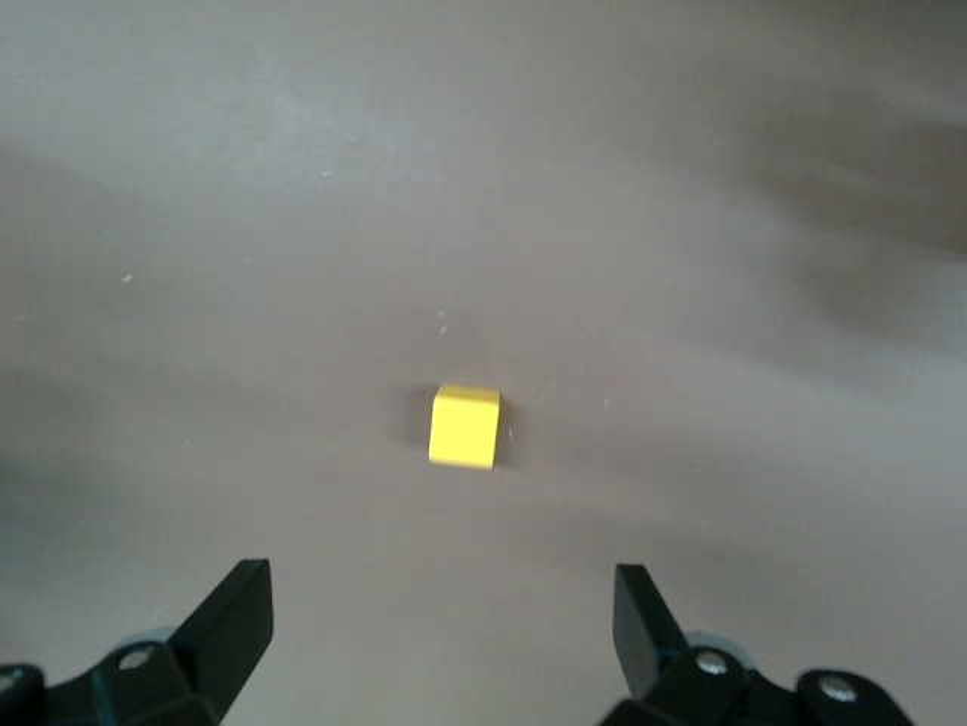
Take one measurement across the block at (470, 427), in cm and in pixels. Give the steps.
Physical size ≈ 5.1 cm
Edges: (431, 423), (497, 430)
Size in the image = √((497 - 431)² + (430 - 423)²) = 66 px
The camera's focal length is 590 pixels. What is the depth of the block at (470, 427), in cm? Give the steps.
Depth = focal length × physical size / size in the image = 590 × 5.1 / 66 = 45.6 cm
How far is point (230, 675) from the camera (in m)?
0.127
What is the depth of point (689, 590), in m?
0.508
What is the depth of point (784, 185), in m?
0.452
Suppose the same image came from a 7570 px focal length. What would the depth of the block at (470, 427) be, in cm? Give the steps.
Depth = focal length × physical size / size in the image = 7570 × 5.1 / 66 = 585.0 cm
